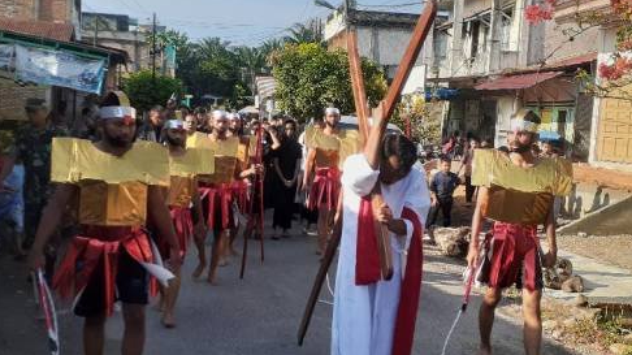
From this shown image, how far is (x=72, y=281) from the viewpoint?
427 centimetres

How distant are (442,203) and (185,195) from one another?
6.82 metres

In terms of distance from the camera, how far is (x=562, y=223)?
13.6 meters

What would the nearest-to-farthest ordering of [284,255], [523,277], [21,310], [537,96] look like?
1. [523,277]
2. [21,310]
3. [284,255]
4. [537,96]

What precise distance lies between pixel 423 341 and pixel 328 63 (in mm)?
20834

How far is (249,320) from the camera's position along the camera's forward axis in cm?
639

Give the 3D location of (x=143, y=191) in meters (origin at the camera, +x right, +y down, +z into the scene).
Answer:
(-1.00, 0.08, 4.37)

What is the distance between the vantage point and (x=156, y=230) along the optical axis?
197 inches

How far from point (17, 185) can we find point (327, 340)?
4264 mm

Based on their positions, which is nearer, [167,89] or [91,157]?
[91,157]

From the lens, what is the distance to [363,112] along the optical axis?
4.10 m

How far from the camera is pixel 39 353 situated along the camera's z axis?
5.37 meters

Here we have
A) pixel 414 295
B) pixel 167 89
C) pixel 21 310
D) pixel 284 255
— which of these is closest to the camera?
pixel 414 295

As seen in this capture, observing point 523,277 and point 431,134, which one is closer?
point 523,277

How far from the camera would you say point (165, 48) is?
209 ft

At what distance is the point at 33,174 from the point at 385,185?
429 centimetres

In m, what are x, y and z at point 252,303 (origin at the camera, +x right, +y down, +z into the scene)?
(-0.59, 1.17, 6.99)

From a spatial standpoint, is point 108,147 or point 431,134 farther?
point 431,134

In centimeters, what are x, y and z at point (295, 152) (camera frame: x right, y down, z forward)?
(-32, -40, 1211)

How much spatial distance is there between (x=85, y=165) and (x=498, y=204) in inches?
110

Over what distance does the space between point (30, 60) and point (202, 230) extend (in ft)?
31.4

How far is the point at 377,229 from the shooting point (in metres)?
3.94

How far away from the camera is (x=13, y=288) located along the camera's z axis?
713cm
